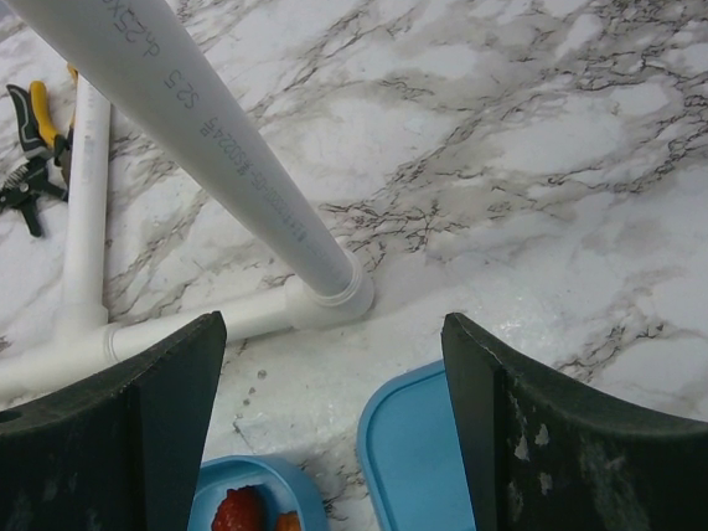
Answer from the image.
1. What's the range from the camera to the point at <207, 470>? Round it.
The point at <207, 470> lies at roughly 26 cm from the camera.
2. In three-dimensional space, how far apart are the point at <554, 45> and the point at <428, 312>? Round it.
The distance of the point at <554, 45> from the point at <428, 312> is about 20 cm.
3. What's the camera depth reading for the point at <65, 410>? Round it.
The point at <65, 410> lies at roughly 8 cm from the camera.
